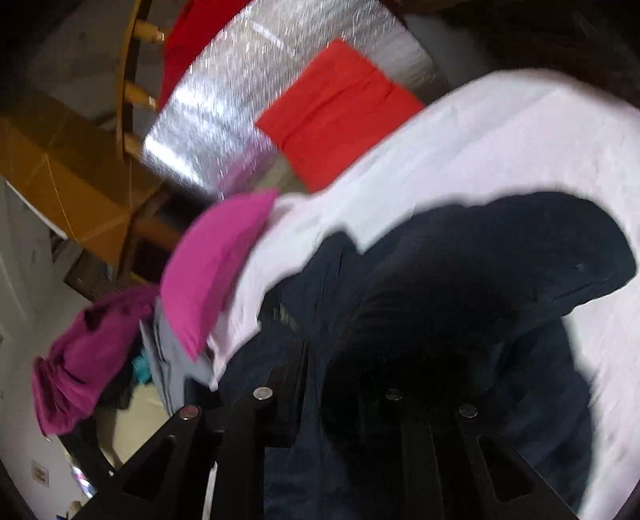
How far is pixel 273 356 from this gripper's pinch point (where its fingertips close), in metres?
0.227

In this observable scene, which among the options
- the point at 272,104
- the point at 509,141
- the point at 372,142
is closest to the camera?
the point at 509,141

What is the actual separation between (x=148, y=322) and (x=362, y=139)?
2.719 feet

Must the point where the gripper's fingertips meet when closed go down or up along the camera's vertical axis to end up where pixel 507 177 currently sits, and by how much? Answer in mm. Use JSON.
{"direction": "up", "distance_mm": 155}

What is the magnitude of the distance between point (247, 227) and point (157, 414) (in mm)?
636

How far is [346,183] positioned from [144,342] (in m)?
0.730

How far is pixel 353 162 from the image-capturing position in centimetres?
52.5

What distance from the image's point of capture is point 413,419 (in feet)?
0.177

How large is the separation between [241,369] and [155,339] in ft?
1.539

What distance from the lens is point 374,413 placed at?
63 mm

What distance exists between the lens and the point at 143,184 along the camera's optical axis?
2.440ft

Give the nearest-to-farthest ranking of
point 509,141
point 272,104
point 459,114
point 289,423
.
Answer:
point 289,423, point 509,141, point 459,114, point 272,104

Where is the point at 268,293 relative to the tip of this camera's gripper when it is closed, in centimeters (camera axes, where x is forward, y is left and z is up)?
(26.6, 9.2, 1.6)

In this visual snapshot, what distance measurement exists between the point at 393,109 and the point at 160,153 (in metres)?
0.818

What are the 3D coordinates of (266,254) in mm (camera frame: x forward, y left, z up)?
(501, 120, 56)

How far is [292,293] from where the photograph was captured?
30.7 cm

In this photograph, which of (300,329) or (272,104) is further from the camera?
(272,104)

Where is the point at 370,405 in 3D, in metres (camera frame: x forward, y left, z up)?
(0.065, -0.014, -0.037)

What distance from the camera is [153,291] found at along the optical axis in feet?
2.609

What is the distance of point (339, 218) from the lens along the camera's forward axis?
0.431 metres

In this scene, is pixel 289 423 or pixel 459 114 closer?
pixel 289 423

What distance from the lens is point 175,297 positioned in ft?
1.566

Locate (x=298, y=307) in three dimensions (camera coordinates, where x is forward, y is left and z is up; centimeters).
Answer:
(29.8, 3.1, -3.3)

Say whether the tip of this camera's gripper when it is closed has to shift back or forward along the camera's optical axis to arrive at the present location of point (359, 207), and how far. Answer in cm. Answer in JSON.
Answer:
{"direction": "forward", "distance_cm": 27.2}

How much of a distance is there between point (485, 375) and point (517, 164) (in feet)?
0.793

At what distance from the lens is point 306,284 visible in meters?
0.302

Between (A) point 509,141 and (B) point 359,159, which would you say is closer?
(A) point 509,141
